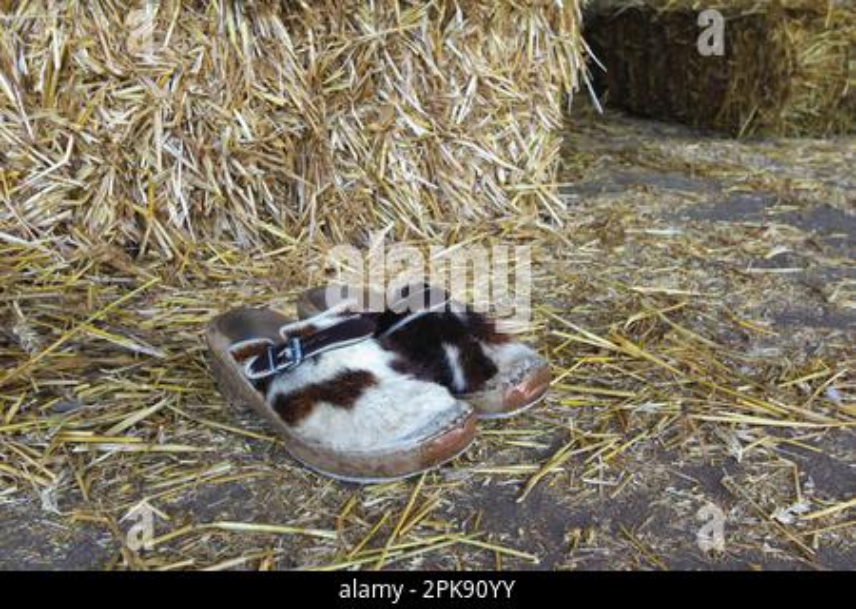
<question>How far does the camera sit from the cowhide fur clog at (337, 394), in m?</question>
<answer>1.086 m.</answer>
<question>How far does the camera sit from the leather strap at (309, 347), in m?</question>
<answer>1.101 m.</answer>
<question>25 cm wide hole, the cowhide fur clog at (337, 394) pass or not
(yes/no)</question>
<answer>Yes.</answer>
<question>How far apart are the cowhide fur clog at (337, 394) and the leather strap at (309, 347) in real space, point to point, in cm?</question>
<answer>4.5 cm.</answer>
